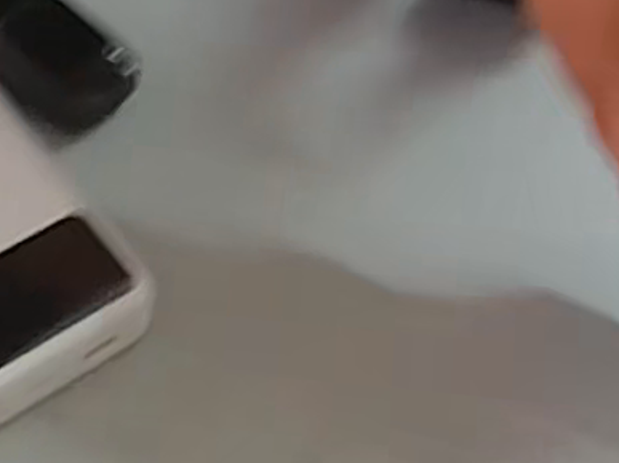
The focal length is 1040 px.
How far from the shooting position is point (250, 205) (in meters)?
0.38

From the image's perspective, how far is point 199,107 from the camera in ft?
1.29

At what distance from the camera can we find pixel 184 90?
1.292 feet

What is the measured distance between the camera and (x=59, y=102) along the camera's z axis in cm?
36.8

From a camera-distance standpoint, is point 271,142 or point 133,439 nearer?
point 133,439

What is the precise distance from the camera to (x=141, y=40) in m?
0.40

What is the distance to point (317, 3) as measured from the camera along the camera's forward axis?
0.43 meters

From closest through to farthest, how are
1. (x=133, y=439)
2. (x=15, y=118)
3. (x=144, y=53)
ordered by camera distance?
(x=133, y=439) → (x=15, y=118) → (x=144, y=53)

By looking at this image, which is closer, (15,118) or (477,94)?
(15,118)

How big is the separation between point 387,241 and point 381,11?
103 millimetres

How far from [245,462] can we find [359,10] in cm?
19.6

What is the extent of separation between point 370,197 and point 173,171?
0.07 m

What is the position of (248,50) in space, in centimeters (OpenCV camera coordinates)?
(-2.4, -7.2, 41.1)

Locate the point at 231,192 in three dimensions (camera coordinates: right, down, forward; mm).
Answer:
(-29, -14, 380)

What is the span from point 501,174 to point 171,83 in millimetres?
127

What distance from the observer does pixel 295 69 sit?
0.41 meters

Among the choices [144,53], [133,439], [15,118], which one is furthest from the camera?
[144,53]

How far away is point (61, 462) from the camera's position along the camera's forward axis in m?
0.31

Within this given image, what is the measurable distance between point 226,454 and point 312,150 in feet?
0.42

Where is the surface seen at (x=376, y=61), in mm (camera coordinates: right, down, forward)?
(26, -68, 416)

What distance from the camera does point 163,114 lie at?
1.265 feet
